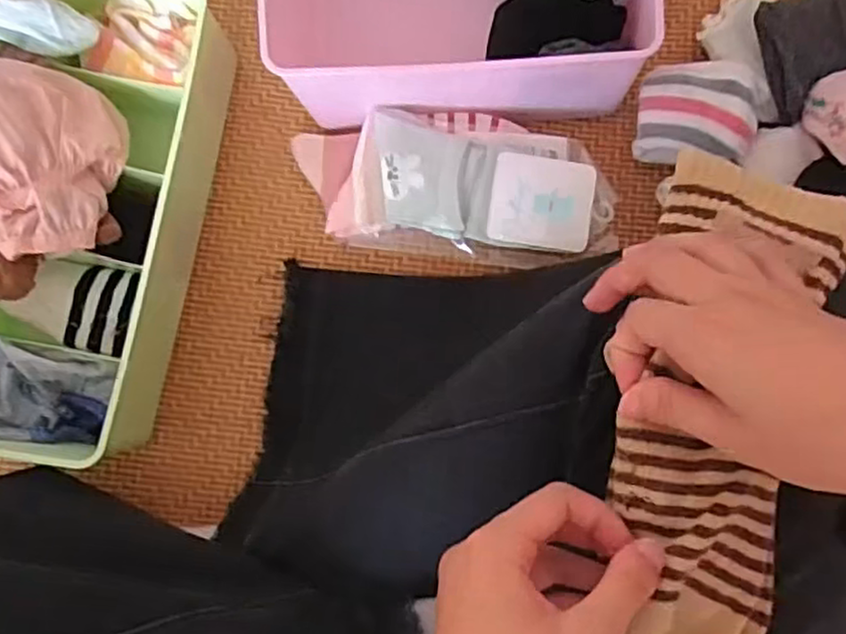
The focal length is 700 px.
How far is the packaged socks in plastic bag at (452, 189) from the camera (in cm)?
47.9
